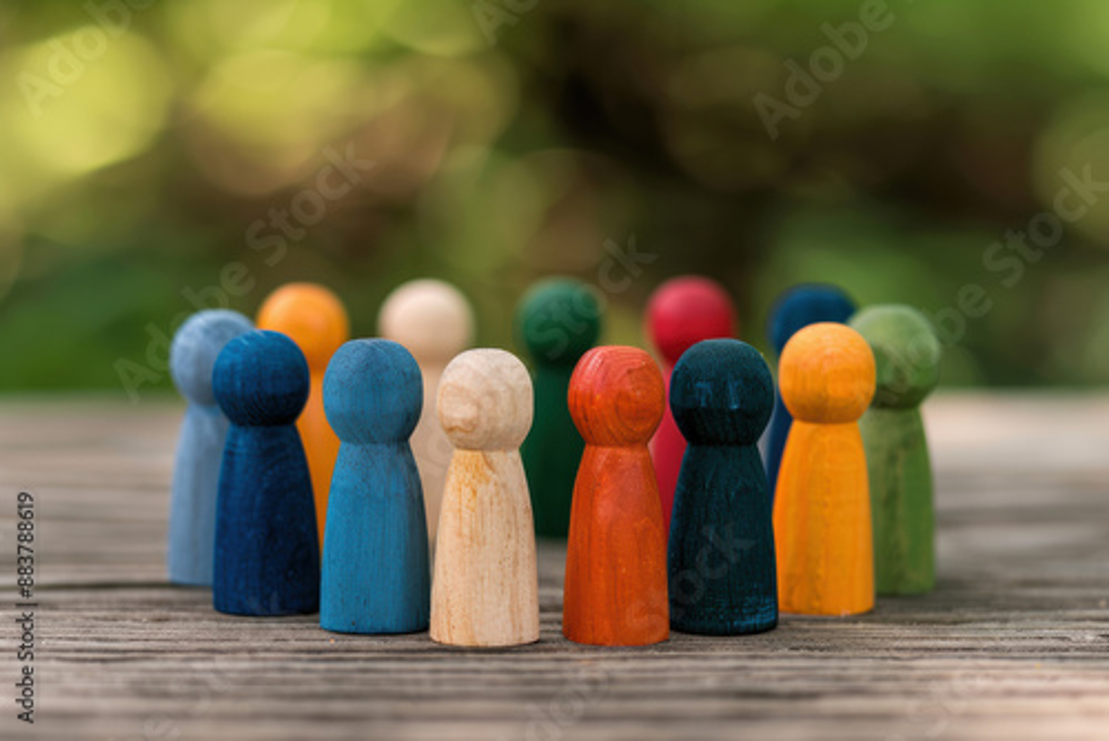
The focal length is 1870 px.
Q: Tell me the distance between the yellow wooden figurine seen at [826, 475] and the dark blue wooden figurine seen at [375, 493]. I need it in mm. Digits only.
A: 96
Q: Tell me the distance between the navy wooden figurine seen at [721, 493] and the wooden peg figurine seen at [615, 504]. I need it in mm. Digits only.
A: 23
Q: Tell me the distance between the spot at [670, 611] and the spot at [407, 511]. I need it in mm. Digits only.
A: 57
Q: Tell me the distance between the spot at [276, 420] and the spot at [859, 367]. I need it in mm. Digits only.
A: 122
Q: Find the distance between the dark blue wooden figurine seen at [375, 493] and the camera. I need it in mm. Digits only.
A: 376
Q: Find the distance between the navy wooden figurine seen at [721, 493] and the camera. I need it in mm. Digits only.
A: 376
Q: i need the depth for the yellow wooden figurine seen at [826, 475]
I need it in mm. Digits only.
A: 397
